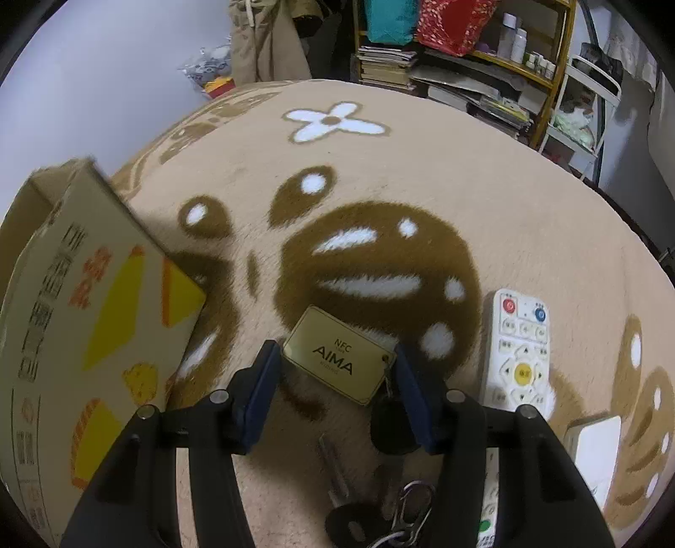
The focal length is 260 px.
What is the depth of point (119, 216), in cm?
6.9
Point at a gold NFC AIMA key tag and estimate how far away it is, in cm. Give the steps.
Location: (322, 345)
Edges: (293, 328), (381, 382)
Size in the image = √((381 − 293)² + (382 − 328)²) = 103 px
Physical size ≈ 4.9 cm
Distance from the camera = focal length × physical size ÷ size in the image = 260 × 4.9 ÷ 103 = 12.4 cm
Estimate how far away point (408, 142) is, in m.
0.194
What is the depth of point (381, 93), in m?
0.259
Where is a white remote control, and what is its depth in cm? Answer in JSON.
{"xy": [517, 356], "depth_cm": 9.7}
